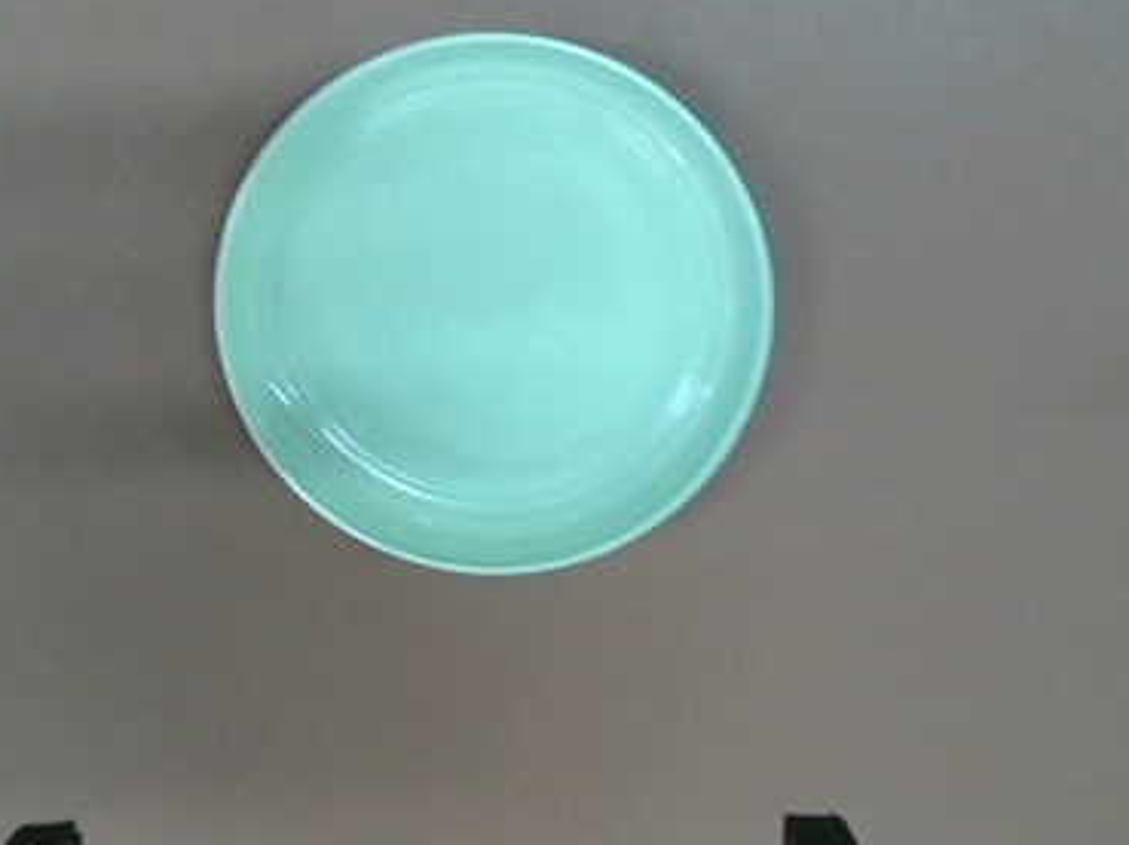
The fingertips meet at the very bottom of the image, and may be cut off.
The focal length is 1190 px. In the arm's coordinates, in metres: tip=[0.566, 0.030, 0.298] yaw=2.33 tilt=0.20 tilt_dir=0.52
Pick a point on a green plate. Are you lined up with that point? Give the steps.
Green plate: at (494, 310)
Going straight down, the gripper lands at: (511, 333)
Gap right in the picture ≈ -0.006 m
Gap up in the picture ≈ 0.008 m
Picture right, in the arm's axes = (cos(yaw), sin(yaw)) = (cos(2.33), sin(2.33)) = (-0.688, 0.725)
Picture up, in the arm's axes = (-sin(yaw), cos(yaw)) = (-0.725, -0.688)
Move = gap right · picture right + gap up · picture up = -0.006 · (-0.688, 0.725) + 0.008 · (-0.725, -0.688) = (-0.002, -0.010) m
Goal = tip + move = (0.566, 0.030) + (-0.002, -0.010) = (0.564, 0.020) m
Distance to move = √((-0.002)² + (-0.010)²) = 0.010 m
Lined up (within 0.02 m)? 0.010 < 0.02, so yes
